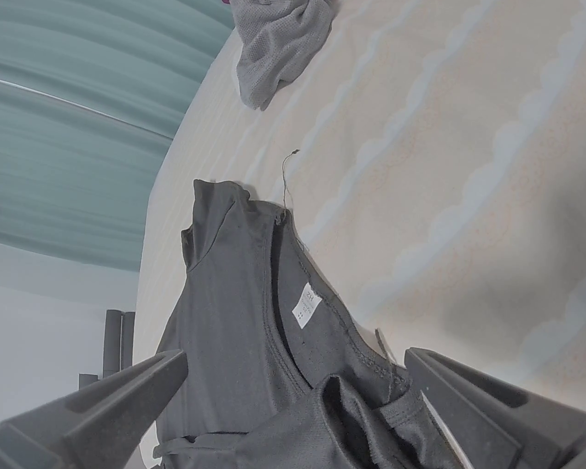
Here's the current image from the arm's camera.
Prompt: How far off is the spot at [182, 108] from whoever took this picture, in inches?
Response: Roughly 49.5 in

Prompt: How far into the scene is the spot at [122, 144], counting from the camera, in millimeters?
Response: Roughly 1284 mm

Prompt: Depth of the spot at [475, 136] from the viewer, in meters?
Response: Roughly 0.111 m

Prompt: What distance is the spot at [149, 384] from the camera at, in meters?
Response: Roughly 0.061 m

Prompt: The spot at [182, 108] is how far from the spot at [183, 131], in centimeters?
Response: Roughly 41.6 cm

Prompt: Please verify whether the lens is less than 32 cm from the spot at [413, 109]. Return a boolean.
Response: True

